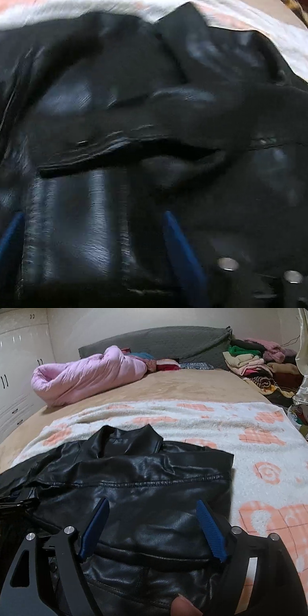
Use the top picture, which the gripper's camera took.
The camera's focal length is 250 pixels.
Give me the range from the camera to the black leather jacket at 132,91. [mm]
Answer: Around 167 mm.
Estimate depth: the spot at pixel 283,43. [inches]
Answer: The spot at pixel 283,43 sits about 15.5 in away.
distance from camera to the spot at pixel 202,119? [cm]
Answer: I'd estimate 13.5 cm.
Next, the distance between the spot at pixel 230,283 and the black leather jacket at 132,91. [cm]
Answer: About 13.5 cm, straight-line.
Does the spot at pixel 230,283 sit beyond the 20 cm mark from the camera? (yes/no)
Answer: no
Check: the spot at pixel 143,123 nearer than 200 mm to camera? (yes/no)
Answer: yes
